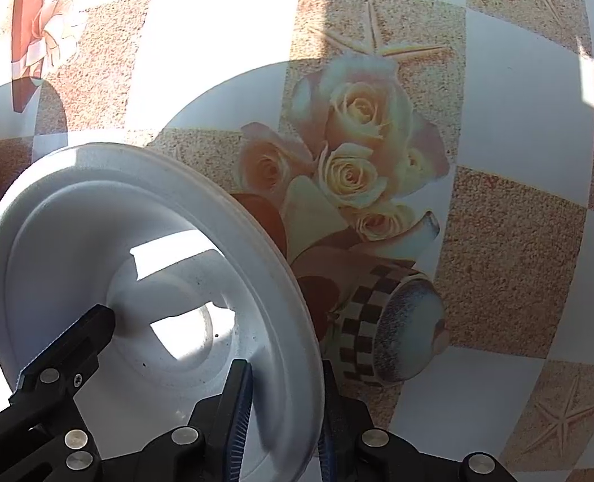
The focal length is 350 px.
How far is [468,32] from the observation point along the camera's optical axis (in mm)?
93

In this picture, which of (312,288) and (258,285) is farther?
(312,288)

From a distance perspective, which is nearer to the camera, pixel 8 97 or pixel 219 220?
pixel 219 220

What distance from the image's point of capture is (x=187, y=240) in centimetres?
11.8

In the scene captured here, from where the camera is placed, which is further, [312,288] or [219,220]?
[312,288]

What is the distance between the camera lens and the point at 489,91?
0.317 feet

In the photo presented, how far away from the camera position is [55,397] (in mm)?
84

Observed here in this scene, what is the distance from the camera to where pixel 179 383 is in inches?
5.35

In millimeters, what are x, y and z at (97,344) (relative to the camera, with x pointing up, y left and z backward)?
(-40, 81, -119)

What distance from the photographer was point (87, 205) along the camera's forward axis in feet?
0.347

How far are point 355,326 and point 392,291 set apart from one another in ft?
0.057

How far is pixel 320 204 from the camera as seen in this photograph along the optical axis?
0.110 m

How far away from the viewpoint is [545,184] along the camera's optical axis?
0.099 m

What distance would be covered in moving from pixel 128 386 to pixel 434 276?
5.43 inches

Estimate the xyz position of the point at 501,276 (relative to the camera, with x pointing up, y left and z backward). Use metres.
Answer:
(-0.010, -0.071, -0.106)

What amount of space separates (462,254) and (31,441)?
0.511ft

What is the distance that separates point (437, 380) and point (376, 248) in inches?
2.18

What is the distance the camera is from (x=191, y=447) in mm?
68

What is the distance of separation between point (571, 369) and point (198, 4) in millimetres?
205

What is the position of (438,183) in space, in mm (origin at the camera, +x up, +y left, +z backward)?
(19, -45, -104)

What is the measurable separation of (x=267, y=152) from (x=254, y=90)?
0.072 feet
